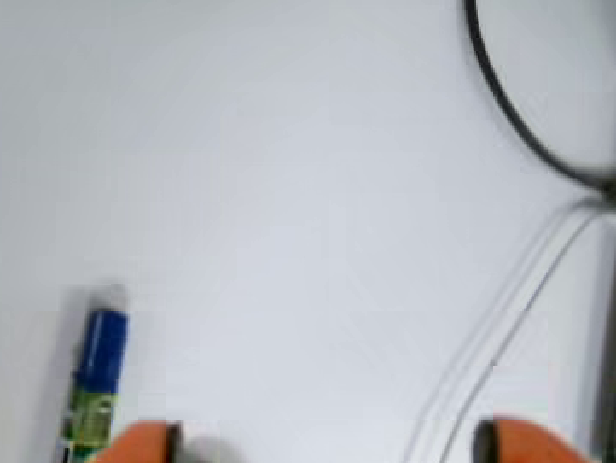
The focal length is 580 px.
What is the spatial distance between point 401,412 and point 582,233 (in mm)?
154

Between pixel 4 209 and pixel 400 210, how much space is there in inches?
7.66

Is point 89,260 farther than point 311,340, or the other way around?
point 311,340

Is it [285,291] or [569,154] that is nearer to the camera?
[285,291]

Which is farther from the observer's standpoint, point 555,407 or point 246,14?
point 555,407

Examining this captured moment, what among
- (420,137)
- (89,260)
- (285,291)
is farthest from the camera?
(420,137)

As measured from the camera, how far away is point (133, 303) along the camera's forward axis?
256mm

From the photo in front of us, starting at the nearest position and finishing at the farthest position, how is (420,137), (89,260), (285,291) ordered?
(89,260)
(285,291)
(420,137)

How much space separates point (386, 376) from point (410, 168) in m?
0.11

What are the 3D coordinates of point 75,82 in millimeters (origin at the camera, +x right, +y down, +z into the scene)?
(-103, -66, 256)

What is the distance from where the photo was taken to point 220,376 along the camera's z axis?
0.880 ft

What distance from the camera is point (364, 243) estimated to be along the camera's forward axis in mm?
308

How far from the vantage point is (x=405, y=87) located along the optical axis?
1.076 feet

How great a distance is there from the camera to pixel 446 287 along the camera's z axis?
32.4cm

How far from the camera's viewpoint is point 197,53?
282 millimetres

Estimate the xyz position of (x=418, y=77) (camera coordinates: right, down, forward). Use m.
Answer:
(0.058, -0.081, 0.332)

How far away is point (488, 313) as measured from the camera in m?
0.33

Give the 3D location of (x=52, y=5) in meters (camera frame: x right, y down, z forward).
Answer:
(-0.112, -0.098, 0.255)

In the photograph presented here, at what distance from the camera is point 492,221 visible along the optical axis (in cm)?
34.1

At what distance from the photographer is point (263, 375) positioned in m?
0.28

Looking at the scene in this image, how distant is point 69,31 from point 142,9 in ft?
0.12

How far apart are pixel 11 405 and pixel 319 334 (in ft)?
0.48

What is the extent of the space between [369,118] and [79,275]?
0.17m
